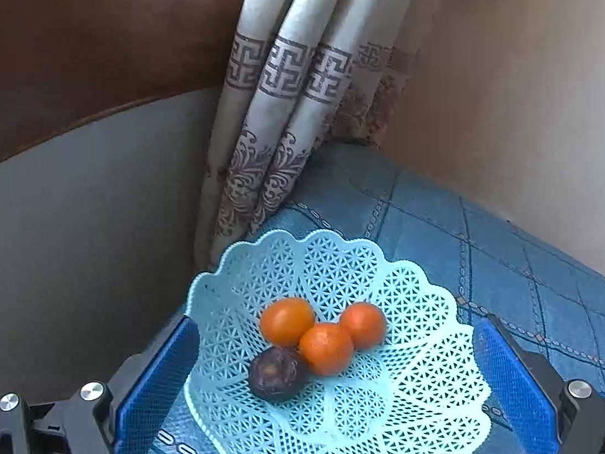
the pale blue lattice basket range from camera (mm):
214
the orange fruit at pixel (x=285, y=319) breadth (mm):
40
